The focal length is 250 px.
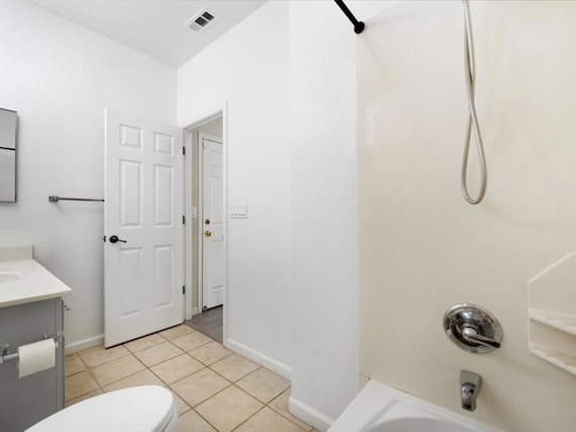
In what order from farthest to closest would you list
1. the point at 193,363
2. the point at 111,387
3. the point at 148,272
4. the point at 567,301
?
the point at 148,272 → the point at 193,363 → the point at 111,387 → the point at 567,301

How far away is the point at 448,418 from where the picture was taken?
779mm

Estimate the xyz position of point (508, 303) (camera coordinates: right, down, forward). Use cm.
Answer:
(61, 24, 73)

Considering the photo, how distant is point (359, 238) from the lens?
98cm

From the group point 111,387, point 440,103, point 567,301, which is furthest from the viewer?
point 111,387

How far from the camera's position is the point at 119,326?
1.75 metres

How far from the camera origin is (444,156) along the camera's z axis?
82cm

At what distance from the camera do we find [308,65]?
50.4 inches

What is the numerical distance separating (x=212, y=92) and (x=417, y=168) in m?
1.92

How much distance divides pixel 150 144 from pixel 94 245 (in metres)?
1.24

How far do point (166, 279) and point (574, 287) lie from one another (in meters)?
2.42

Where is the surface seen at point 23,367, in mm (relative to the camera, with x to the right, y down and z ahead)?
(-455, 260, 403)

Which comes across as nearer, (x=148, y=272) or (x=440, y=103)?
(x=440, y=103)

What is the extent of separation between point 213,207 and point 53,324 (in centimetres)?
253

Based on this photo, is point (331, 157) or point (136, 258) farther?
point (136, 258)

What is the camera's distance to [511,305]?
0.73 meters

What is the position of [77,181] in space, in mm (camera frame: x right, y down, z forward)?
(-733, -122, 825)

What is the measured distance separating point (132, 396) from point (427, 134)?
1236mm

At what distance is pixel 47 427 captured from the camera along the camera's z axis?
1.57ft

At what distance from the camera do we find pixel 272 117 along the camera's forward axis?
1781 millimetres

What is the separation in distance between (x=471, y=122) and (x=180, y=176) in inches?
79.3

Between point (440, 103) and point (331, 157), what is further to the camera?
point (331, 157)

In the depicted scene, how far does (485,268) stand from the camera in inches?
30.0
